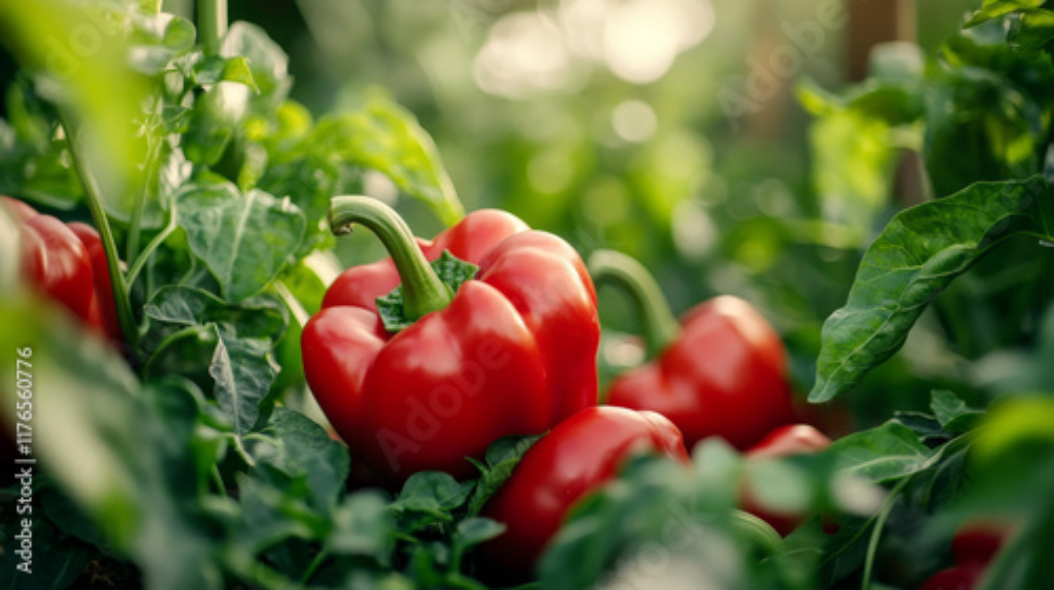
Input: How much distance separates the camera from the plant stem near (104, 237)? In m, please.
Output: 0.363
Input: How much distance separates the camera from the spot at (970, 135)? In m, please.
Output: 0.468
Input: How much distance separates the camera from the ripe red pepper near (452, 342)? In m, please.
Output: 0.379
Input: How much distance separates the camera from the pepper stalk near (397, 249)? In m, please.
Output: 0.397
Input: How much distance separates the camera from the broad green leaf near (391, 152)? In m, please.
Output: 0.462
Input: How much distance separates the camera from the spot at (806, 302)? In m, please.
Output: 0.604
